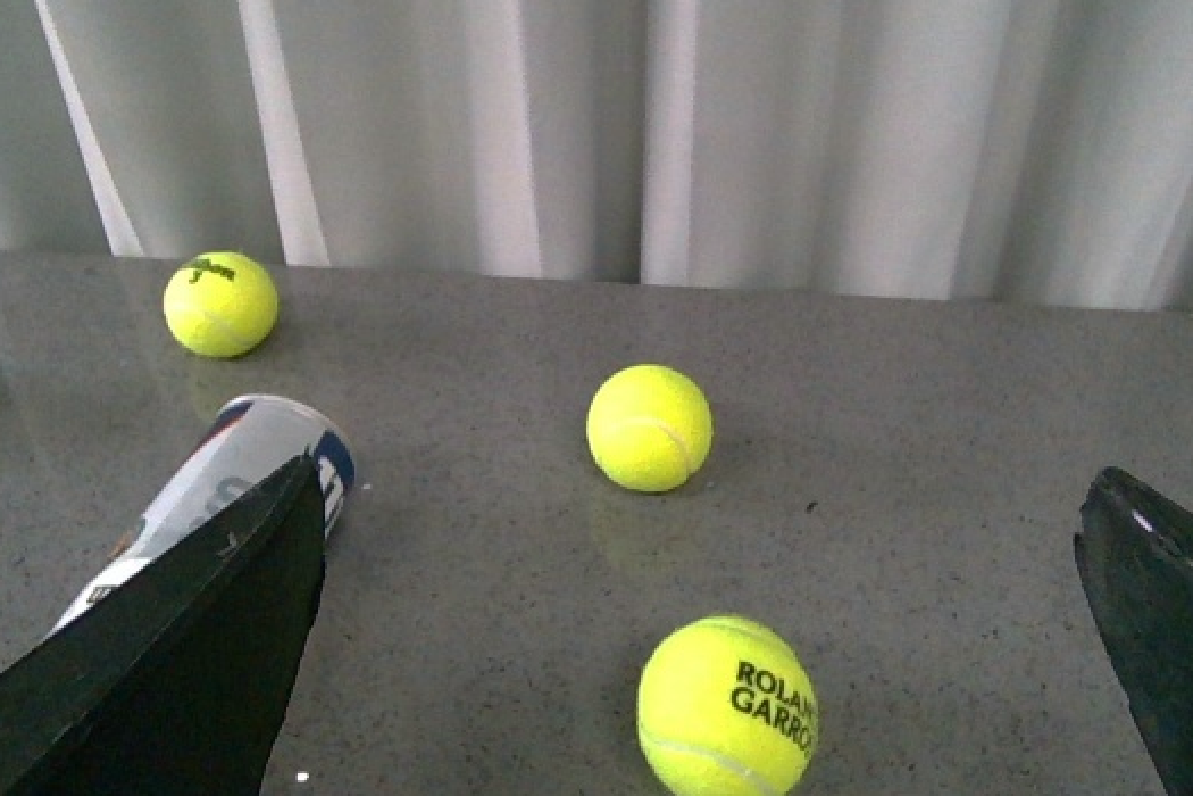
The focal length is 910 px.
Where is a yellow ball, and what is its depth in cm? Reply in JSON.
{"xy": [726, 699], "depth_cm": 32.2}
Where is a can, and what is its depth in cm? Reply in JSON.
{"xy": [260, 433], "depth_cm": 42.4}
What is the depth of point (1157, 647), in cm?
8.7
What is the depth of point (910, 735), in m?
0.375
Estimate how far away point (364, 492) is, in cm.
49.9
